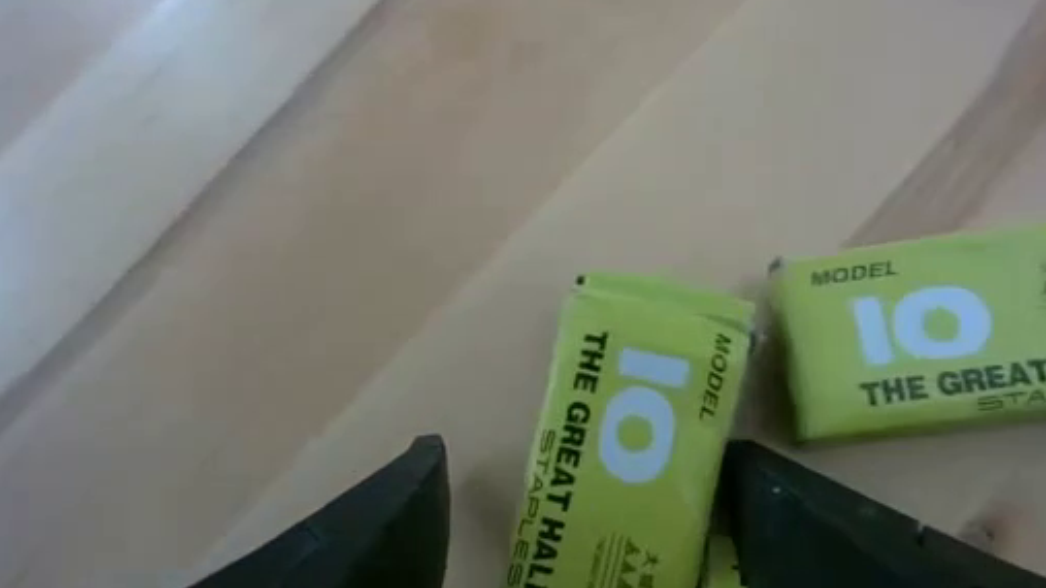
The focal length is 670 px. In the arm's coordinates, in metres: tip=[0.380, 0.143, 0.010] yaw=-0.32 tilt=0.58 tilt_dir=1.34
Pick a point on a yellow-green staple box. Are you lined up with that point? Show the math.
Yellow-green staple box: pixel (970, 327)
Where the gripper would land: (591, 470)
Error right in the image: about 0.058 m
Error up in the image: about 0.020 m
Image right, in the arm's axes = (cos(yaw), sin(yaw)) = (cos(-0.32), sin(-0.32)) = (0.949, -0.315)
Image up, in the arm's axes = (-sin(yaw), cos(yaw)) = (0.315, 0.949)
Move = error right * image right + error up * image up = 0.058 * (0.949, -0.315) + 0.020 * (0.315, 0.949) = (0.061, 0.001) m
New position = tip + move = (0.380, 0.143) + (0.061, 0.001) = (0.441, 0.144) m
Distance to move = sqrt(0.061^2 + 0.001^2) = 0.061 m
Lined up (within 0.02 m)? 0.061 >= 0.02, so no
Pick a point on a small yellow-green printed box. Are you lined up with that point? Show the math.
Small yellow-green printed box: pixel (650, 355)
Where the gripper would land: (591, 470)
Error right in the image: about 0.009 m
Error up in the image: about 0.017 m
Image right, in the arm's axes = (cos(yaw), sin(yaw)) = (cos(-0.32), sin(-0.32)) = (0.949, -0.315)
Image up, in the arm's axes = (-sin(yaw), cos(yaw)) = (0.315, 0.949)
Move = error right * image right + error up * image up = 0.009 * (0.949, -0.315) + 0.017 * (0.315, 0.949) = (0.014, 0.013) m
New position = tip + move = (0.380, 0.143) + (0.014, 0.013) = (0.394, 0.156) m
Distance to move = sqrt(0.014^2 + 0.013^2) = 0.019 m
Lined up (within 0.02 m)? 0.019 < 0.02, so yes
